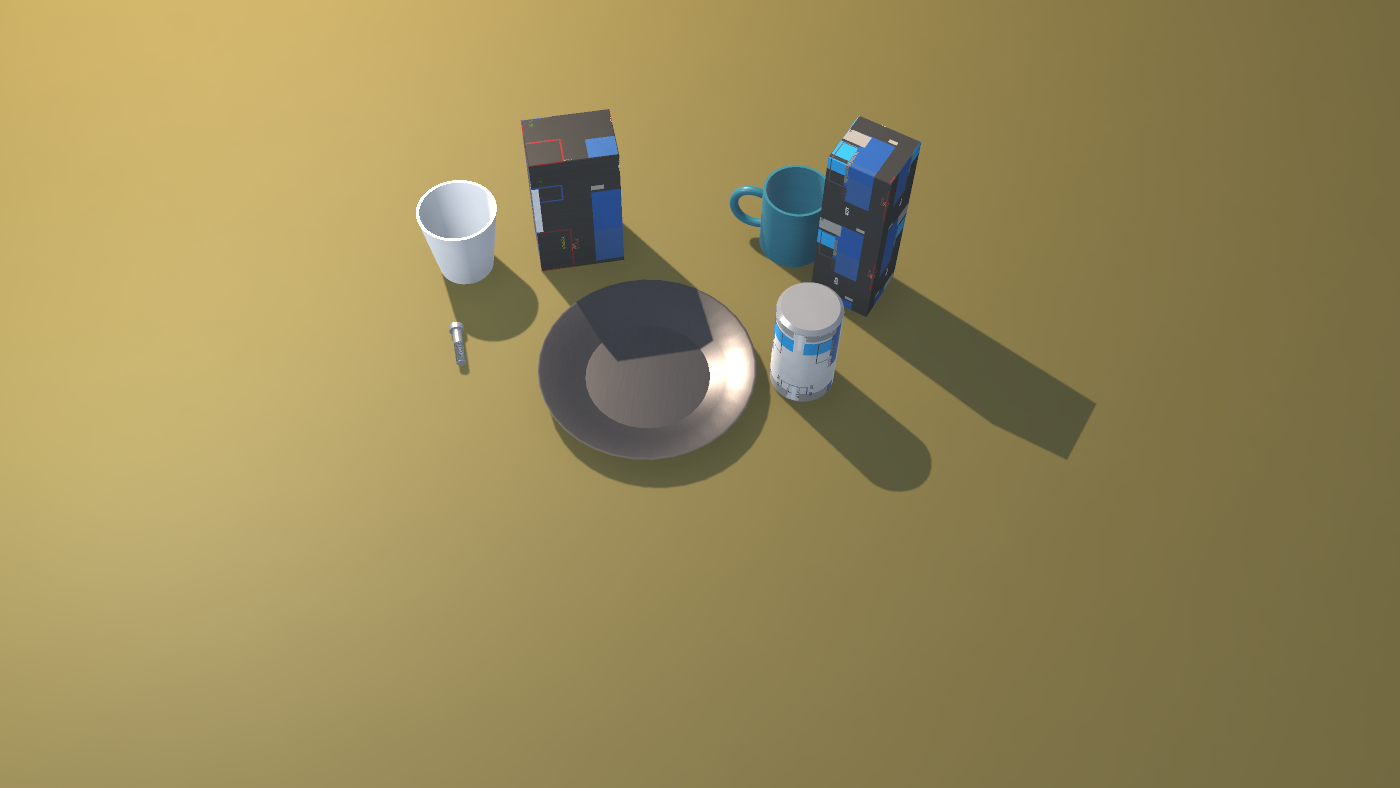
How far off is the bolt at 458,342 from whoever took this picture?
Approx. 4.8 ft
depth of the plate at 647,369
Approx. 4.7 ft
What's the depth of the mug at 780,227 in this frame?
Approx. 4.9 ft
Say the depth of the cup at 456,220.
Approx. 5.0 ft
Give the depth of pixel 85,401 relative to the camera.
Approx. 4.6 ft
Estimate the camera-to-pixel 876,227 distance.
Approx. 4.5 ft
